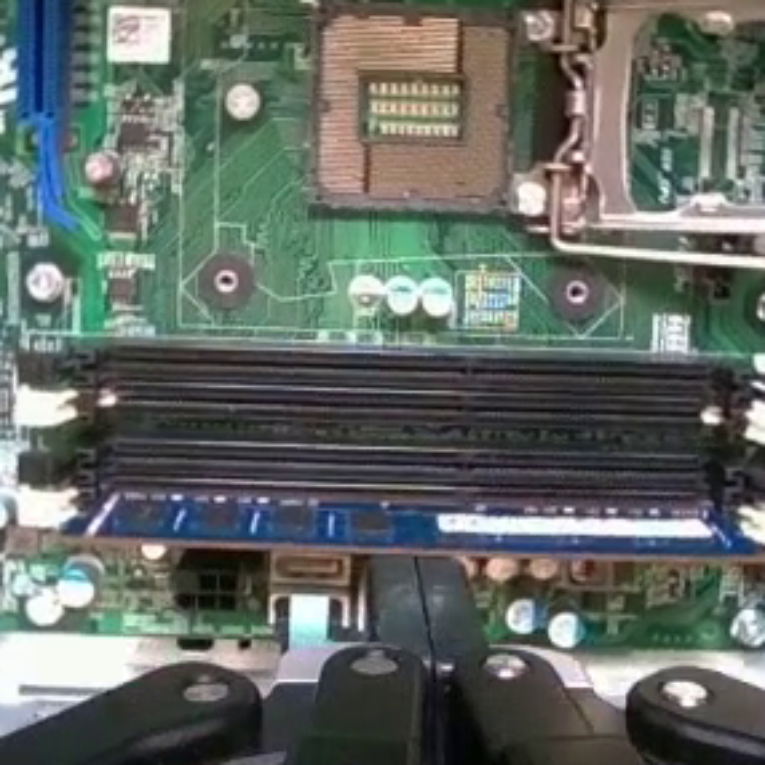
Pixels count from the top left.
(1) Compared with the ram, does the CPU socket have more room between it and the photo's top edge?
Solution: no
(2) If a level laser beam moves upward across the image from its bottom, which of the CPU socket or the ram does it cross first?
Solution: the ram
